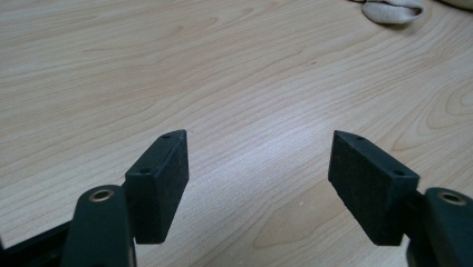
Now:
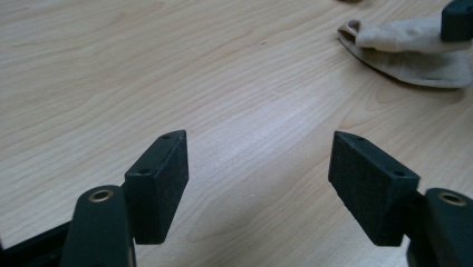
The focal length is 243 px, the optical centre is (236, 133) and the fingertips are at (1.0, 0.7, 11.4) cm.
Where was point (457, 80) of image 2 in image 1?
out of view
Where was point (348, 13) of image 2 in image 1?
[393, 39]
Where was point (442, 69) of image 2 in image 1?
out of view
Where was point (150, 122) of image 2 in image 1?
[211, 131]
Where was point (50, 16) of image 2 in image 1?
[116, 24]
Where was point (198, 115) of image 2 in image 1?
[257, 127]
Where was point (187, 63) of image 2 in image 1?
[244, 77]
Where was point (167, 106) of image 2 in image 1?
[227, 116]
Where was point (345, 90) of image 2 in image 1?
[395, 114]
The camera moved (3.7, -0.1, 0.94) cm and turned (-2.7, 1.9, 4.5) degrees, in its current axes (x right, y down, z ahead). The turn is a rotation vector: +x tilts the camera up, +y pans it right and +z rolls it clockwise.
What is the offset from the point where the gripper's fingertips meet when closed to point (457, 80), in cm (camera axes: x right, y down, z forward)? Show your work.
Same point in image 1: out of view, so can't triangulate
Depth ≈ 20.0 cm
Right of the camera ≈ 18.4 cm
Down from the camera ≈ -4.4 cm
Offset = (right, down, depth) - fingertips = (18.4, -4.4, 20.0) - (1.0, 0.7, 11.4) = (17.4, -5.1, 8.6) cm
If I closed now, would that point be between the fingertips? no
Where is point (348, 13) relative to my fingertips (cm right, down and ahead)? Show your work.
Same point in image 1: (393, 39)
Lens distortion: small
Corrected for the turn = (393, 39) rotated by (2.7, -1.9, -4.5) degrees = (377, 16)
Parallax in x = 377 - 348 = 29 px
Pixels from centre = 377 - 236 = 141 px
Depth = (focal length · move right - pixels from centre · move ahead) / parallax = (243 · 3.7 - 141 · 0.94) / 29 = (899.1 - 132.54) / 29 = 766.56 / 29 = 26.4 cm
Right of the camera ≈ 12.3 cm
Down from the camera ≈ -13.2 cm
Offset = (right, down, depth) - fingertips = (12.3, -13.2, 26.4) - (1.0, 0.7, 11.4) = (11.3, -13.9, 15.0) cm
If I closed now, would that point be between the fingertips? no
